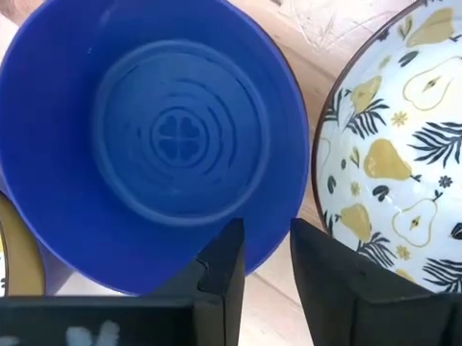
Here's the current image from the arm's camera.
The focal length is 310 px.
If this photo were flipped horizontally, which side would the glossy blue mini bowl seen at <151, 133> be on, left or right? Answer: right
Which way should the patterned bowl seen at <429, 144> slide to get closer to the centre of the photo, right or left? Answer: left
